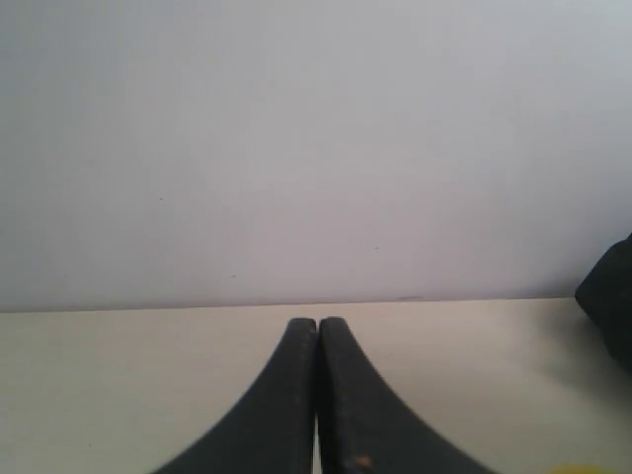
Distance (the table at (128,375), the spot at (469,337)) (mm)	416
range to the table at (128,375) (mm)	556
estimated 3D distance, the spot at (108,56) to the spot at (135,170) (mm)	150
the spot at (147,210) distance to camera (mm)	699
distance camera to the spot at (108,56) (mm)	628
the spot at (271,331) depth from viewpoint (mm)	650
